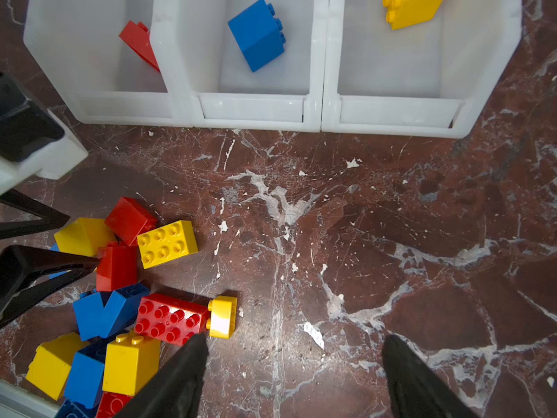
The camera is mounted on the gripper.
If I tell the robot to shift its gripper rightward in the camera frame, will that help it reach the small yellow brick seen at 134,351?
no
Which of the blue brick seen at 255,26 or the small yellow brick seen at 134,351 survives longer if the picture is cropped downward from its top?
the small yellow brick
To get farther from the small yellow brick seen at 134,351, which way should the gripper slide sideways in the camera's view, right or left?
right
